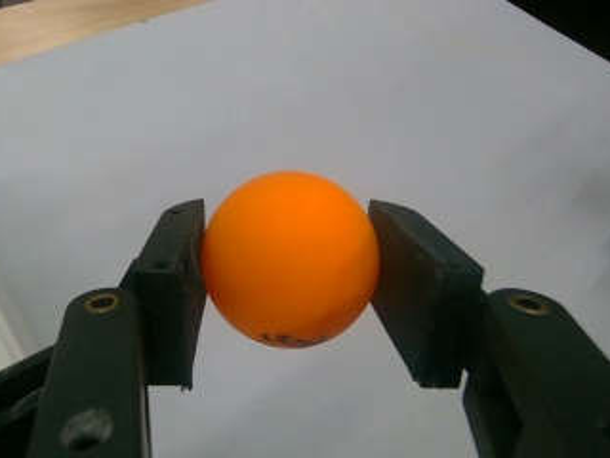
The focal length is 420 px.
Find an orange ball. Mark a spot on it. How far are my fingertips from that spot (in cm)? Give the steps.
Where the fingertips would meet: at (281, 236), depth: about 11.2 cm
Orange ball: at (290, 247), depth: about 8.2 cm
Ahead = object depth - fingertip depth = 8.2 - 11.2 = -3.0 cm
Right of the fingertips: about -0.1 cm
Down from the fingertips: about 0.2 cm
Total distance = sqrt(ahead^2 + right^2 + down^2) = sqrt((-3.0)^2 + (-0.1)^2 + 0.2^2) = 3.0 cm
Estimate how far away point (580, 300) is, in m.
0.271
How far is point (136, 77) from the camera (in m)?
0.328
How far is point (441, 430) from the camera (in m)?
0.215
